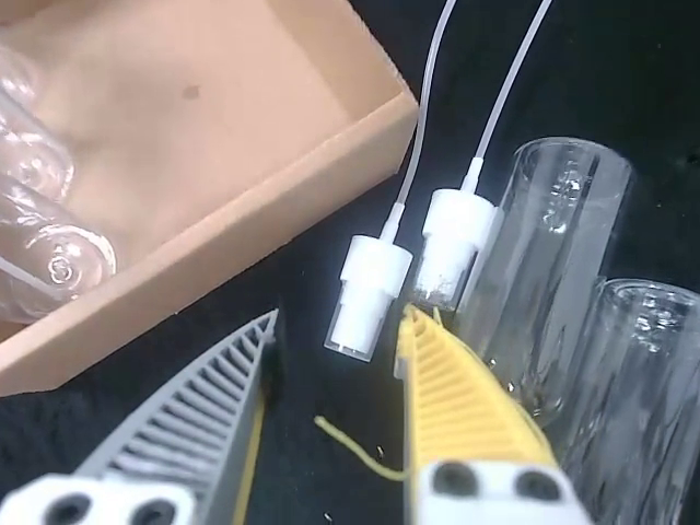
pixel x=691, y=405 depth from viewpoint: 17.8 centimetres.
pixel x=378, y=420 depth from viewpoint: 18.4 centimetres.
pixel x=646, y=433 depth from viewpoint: 17.7 centimetres.
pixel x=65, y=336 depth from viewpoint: 14.6 centimetres.
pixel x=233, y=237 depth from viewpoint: 15.9 centimetres.
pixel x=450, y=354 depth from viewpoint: 11.2 centimetres.
